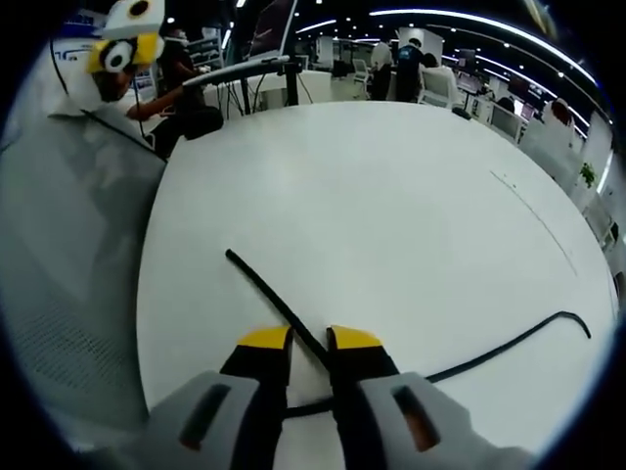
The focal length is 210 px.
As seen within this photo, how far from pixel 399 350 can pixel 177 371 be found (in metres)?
0.155

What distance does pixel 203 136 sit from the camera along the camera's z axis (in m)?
0.389

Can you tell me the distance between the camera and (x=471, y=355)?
0.099m

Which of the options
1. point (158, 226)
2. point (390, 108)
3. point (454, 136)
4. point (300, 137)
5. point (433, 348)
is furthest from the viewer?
point (390, 108)

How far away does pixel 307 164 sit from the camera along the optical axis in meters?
0.264

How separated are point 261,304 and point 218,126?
17.66 inches

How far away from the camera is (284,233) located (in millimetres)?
183

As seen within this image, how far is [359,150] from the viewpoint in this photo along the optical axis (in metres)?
0.294

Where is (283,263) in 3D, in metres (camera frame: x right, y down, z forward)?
(-0.024, 0.021, 0.162)

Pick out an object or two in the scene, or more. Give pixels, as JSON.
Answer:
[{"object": "cable", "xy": [285, 308]}]

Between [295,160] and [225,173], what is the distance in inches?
3.98

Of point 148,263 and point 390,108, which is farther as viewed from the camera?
point 390,108

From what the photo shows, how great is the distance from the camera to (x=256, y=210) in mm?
206

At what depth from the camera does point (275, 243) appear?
176 millimetres

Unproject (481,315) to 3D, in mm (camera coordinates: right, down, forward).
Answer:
(139, 65, 118)

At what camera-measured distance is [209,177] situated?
10.16 inches

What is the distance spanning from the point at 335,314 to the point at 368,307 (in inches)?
0.95

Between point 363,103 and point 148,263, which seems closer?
point 148,263
